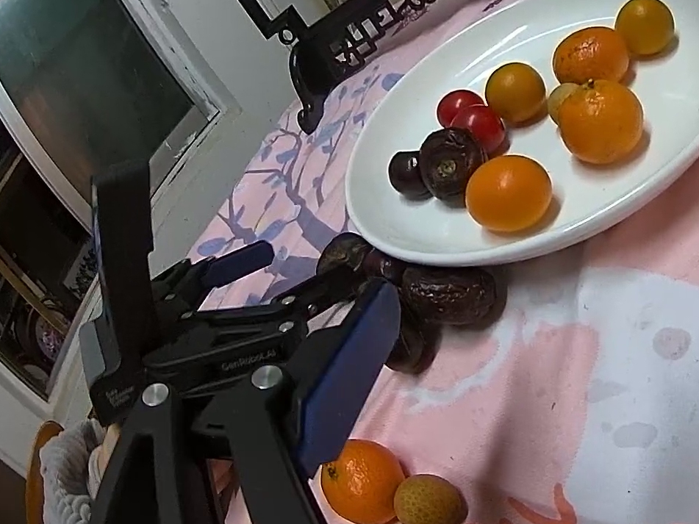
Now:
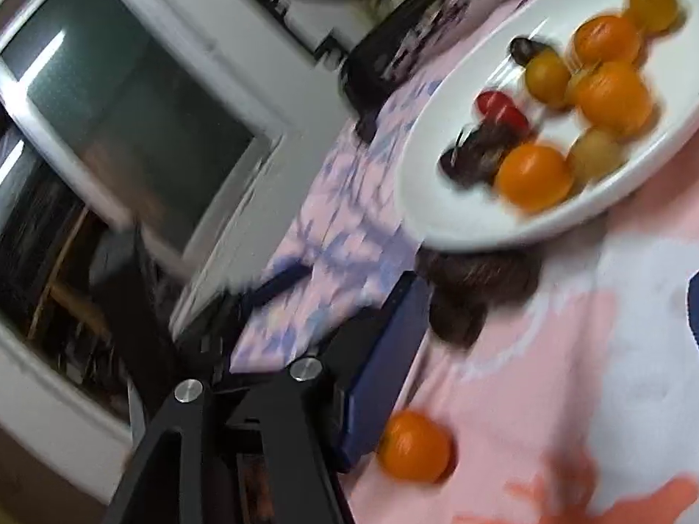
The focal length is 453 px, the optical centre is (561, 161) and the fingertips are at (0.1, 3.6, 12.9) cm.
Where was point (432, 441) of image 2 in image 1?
[382, 472]
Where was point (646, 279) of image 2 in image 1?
[630, 316]
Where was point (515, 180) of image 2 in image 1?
[488, 193]
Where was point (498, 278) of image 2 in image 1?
[465, 298]
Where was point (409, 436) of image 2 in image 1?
[355, 465]
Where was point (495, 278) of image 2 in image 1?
[462, 298]
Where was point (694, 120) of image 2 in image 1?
[693, 152]
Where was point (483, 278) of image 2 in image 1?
[450, 297]
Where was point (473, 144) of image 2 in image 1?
[432, 148]
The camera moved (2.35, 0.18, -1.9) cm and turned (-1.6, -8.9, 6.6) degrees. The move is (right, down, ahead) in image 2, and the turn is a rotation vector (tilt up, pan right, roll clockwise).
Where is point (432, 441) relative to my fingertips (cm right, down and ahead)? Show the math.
In image 1: (382, 472)
Lens distortion: too large to triangulate
Estimated depth ≈ 16.5 cm
Right of the camera ≈ -5.6 cm
Down from the camera ≈ 12.3 cm
Offset = (right, down, depth) - fingertips = (-5.6, 12.3, 16.5) - (0.1, 3.6, 12.9) = (-5.7, 8.7, 3.6) cm
Would the fingertips close on that exact spot? no
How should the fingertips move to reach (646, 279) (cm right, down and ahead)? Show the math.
In image 1: (630, 316)
Lens distortion: small
Corrected for the turn = (630, 316) rotated by (1.6, 8.9, -6.6) degrees = (721, 295)
Parallax in x = 721 - 646 = 75 px
Pixels from centre = 721 - 561 = 160 px
Depth = (focal length · move right - pixels from centre · move ahead) / parallax = (453 · 2.35 - 160 · (-1.9)) / 75 = (1064.55 - (-304)) / 75 = 1368.55 / 75 = 18.2 cm
Right of the camera ≈ 3.5 cm
Down from the camera ≈ 4.9 cm
Offset = (right, down, depth) - fingertips = (3.5, 4.9, 18.2) - (0.1, 3.6, 12.9) = (3.4, 1.3, 5.3) cm
Would the fingertips close on that exact spot? no
